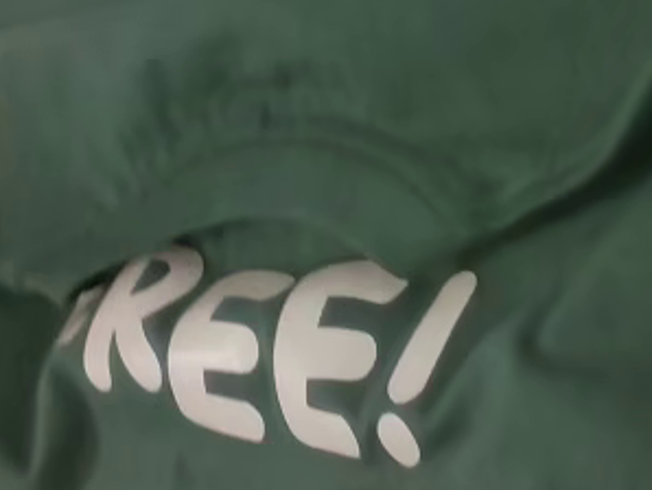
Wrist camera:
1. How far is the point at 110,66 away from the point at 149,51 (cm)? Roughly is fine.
2 centimetres.
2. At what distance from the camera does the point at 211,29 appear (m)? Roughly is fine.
0.40 metres.
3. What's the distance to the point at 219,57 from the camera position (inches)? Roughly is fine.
16 inches.
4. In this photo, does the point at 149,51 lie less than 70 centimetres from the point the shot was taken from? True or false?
True.
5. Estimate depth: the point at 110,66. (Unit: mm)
431 millimetres.
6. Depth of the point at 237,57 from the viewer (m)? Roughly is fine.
0.40 metres.
